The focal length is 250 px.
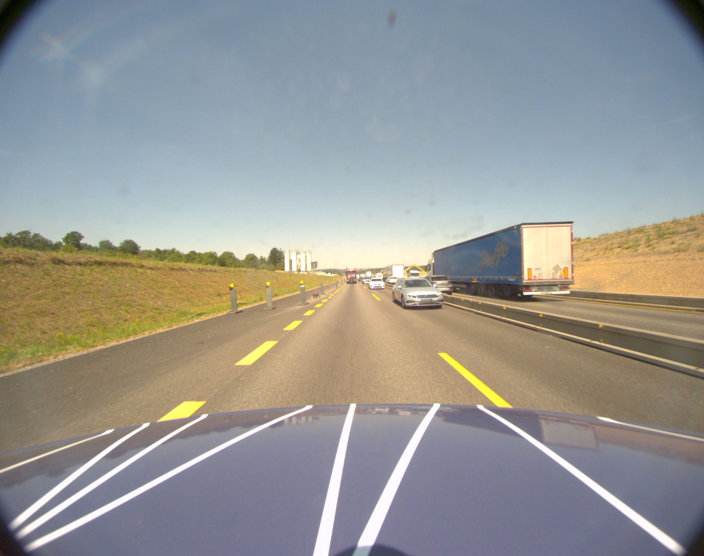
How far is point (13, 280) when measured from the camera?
9.26 meters

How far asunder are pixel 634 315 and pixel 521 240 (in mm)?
5018

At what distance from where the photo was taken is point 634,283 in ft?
101

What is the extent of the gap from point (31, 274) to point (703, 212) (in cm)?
7390

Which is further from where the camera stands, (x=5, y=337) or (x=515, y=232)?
(x=515, y=232)

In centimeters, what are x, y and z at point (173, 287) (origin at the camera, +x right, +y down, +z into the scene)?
(-1173, 44, 1615)

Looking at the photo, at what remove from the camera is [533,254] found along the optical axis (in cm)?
1166

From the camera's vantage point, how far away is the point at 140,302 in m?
12.5

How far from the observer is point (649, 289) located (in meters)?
28.5

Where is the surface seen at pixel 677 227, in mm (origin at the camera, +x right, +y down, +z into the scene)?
(52050, -8469, 39677)

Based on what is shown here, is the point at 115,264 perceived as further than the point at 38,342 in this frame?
Yes

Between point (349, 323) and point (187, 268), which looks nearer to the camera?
point (349, 323)

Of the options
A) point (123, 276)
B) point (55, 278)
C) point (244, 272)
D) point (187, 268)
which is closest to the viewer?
point (55, 278)

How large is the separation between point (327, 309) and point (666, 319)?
1276 cm

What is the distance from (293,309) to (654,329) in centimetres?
1333

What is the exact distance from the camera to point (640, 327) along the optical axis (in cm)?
718

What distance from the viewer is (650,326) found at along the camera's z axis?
7123mm

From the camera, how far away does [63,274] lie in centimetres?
1104

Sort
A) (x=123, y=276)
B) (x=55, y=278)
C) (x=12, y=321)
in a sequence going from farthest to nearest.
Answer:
1. (x=123, y=276)
2. (x=55, y=278)
3. (x=12, y=321)

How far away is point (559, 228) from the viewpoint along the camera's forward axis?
11.6m

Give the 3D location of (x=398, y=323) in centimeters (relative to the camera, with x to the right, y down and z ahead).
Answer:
(159, 150, 868)

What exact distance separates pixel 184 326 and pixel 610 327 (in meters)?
14.8

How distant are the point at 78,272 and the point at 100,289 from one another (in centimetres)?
151
